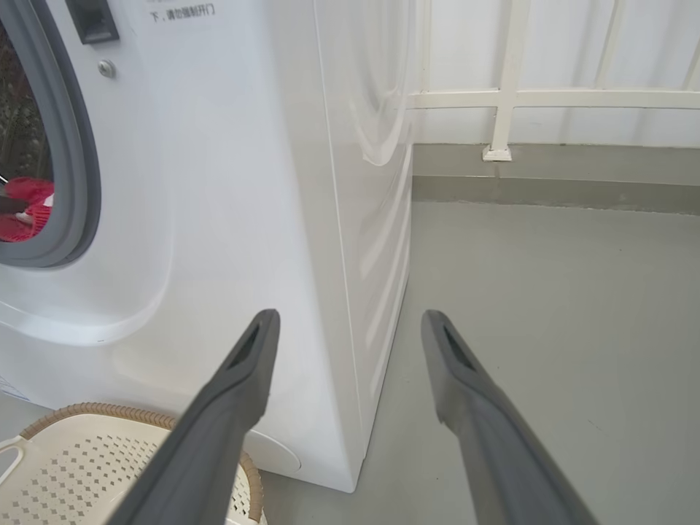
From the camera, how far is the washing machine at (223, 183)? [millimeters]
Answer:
182
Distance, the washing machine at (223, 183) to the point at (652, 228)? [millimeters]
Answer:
1006
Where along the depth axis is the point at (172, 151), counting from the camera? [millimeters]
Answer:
179
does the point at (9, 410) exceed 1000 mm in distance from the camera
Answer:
No
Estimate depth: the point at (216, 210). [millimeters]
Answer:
193
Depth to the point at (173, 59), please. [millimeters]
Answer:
151
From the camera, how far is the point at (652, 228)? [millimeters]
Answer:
837
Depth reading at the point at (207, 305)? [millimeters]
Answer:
245
